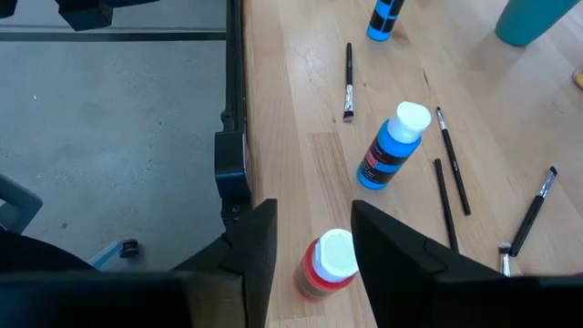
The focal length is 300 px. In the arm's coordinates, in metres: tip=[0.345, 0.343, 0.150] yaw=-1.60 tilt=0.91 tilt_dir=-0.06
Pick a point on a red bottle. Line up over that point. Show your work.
Red bottle: pixel (328, 264)
Going straight down, the gripper lands at: (299, 271)
Offset right in the picture ≈ 0.012 m
Offset up in the picture ≈ -0.005 m, ignoring height (the point only appears above the landing spot because of the viewpoint)
Picture right, in the arm's axes = (cos(yaw), sin(yaw)) = (cos(-1.60), sin(-1.60)) = (-0.029, -1.000)
Picture up, in the arm's axes = (-sin(yaw), cos(yaw)) = (1.000, -0.029)
Move = offset right × picture right + offset up × picture up = 0.012 × (-0.029, -1.000) + (-0.005) × (1.000, -0.029) = (-0.005, -0.012) m
Goal = tip + move = (0.345, 0.343) + (-0.005, -0.012) = (0.340, 0.331) m
Distance to move = √((-0.005)² + (-0.012)²) = 0.013 m
Lined up before the move (within 0.02 m)? 0.013 < 0.02, so yes
